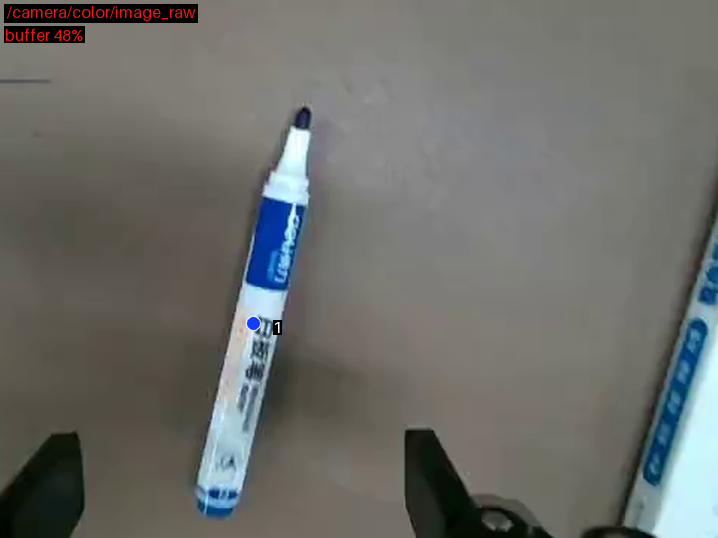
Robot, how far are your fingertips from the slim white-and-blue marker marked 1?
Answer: 3.9 centimetres
